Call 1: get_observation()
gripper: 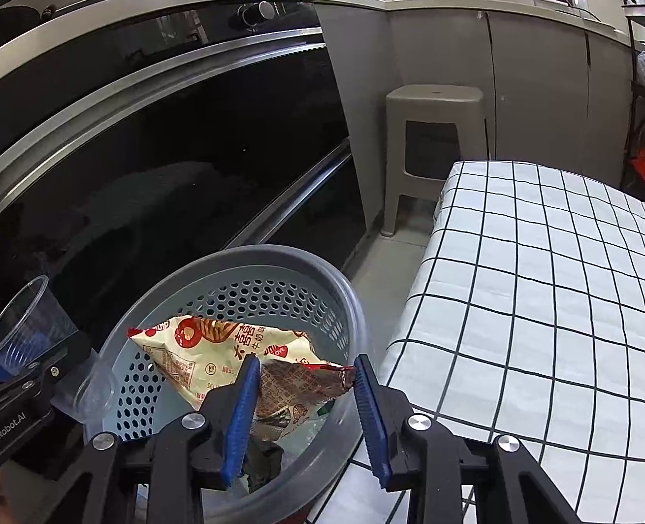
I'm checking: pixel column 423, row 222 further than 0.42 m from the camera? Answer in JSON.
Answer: {"result": true}
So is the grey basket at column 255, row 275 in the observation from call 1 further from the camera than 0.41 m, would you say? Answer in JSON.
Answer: {"result": false}
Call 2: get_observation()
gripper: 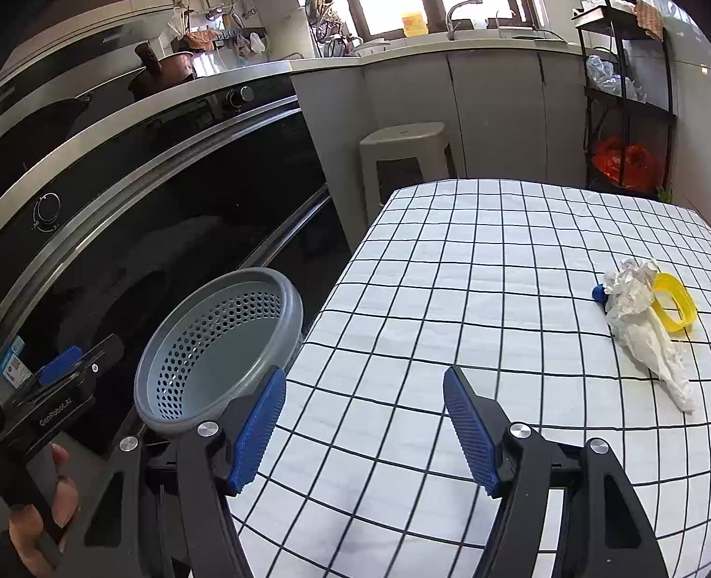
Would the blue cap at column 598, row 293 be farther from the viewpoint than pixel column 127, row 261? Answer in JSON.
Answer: {"result": false}
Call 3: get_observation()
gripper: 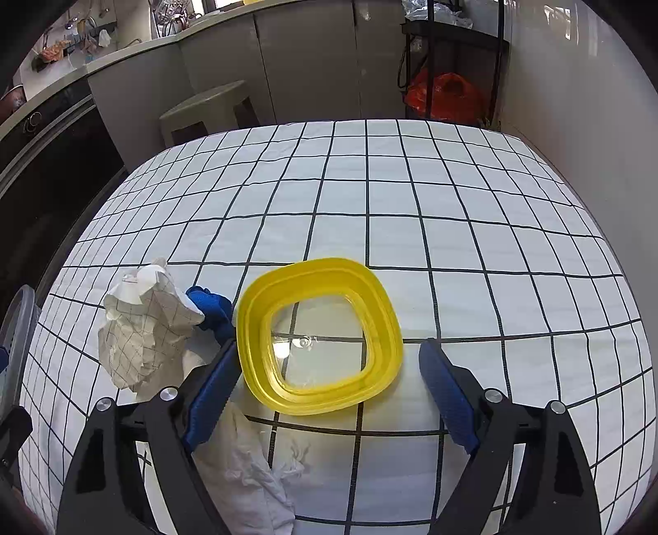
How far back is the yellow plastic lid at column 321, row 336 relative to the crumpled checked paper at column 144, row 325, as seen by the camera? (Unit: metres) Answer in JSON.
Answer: {"result_m": 0.049}
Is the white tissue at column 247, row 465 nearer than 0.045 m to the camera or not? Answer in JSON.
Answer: {"result": false}
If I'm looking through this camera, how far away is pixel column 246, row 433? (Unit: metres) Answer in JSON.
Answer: {"result_m": 0.094}
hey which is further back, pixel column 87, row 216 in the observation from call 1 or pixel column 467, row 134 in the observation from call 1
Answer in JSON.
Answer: {"result": "pixel column 467, row 134 in the observation from call 1"}
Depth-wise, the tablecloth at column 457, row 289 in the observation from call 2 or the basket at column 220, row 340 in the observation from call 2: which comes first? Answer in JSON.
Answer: {"result": "tablecloth"}
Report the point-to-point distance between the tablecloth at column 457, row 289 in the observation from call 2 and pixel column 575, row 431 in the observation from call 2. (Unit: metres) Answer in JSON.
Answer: {"result_m": 0.189}
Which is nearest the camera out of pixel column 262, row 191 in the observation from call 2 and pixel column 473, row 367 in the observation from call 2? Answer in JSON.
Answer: {"result": "pixel column 473, row 367 in the observation from call 2"}
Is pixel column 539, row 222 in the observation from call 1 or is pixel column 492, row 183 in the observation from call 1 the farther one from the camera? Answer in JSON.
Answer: {"result": "pixel column 492, row 183 in the observation from call 1"}
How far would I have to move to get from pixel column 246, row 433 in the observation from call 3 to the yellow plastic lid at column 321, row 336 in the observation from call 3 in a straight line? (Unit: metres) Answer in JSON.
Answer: {"result_m": 0.062}
